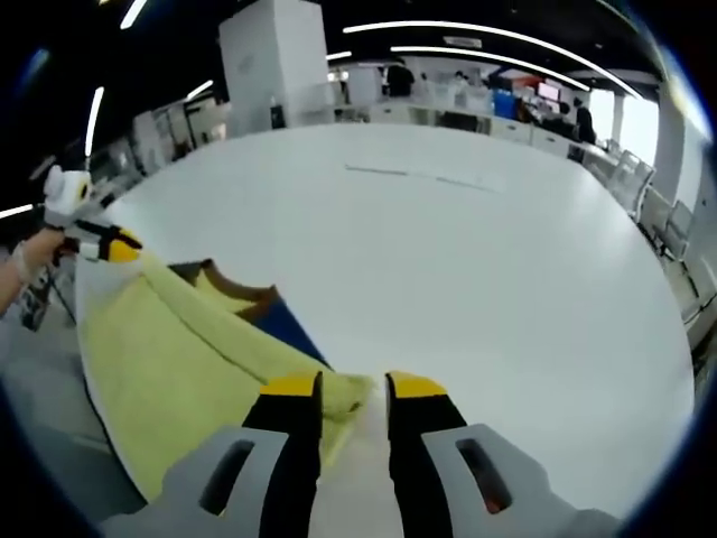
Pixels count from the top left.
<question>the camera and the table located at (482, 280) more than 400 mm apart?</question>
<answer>no</answer>
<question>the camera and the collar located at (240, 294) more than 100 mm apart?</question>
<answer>yes</answer>
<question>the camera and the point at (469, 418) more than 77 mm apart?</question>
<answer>yes</answer>
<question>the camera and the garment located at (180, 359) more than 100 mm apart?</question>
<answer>yes</answer>
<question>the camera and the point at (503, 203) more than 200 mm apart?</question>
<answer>yes</answer>
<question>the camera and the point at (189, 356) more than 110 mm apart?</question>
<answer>yes</answer>
